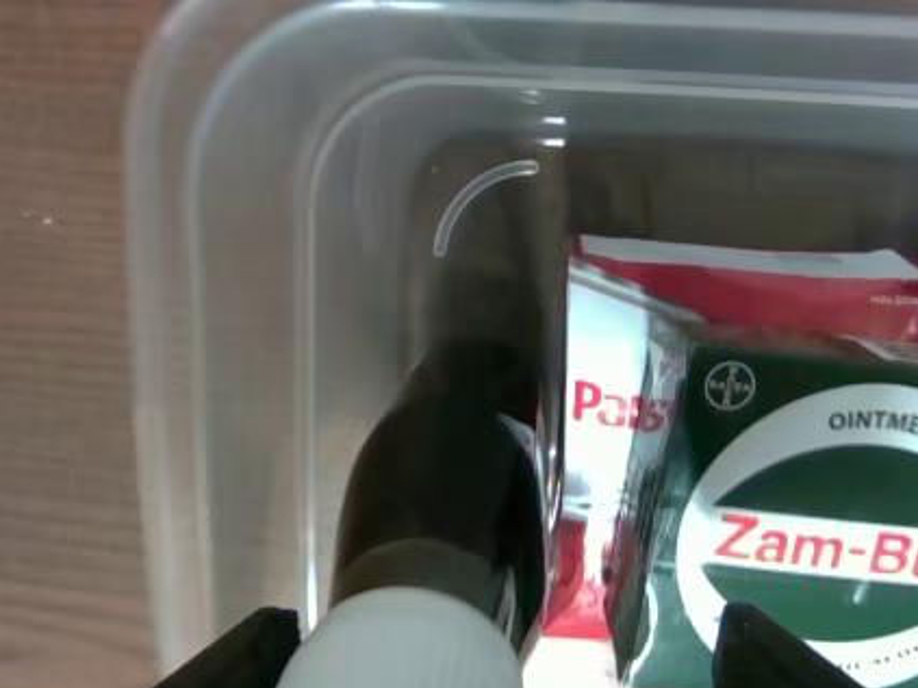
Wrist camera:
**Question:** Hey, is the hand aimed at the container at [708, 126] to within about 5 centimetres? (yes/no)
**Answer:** no

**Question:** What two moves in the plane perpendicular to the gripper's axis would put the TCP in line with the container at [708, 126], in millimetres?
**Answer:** right 49 millimetres / up 57 millimetres

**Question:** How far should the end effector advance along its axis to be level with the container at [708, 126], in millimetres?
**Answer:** 96 millimetres

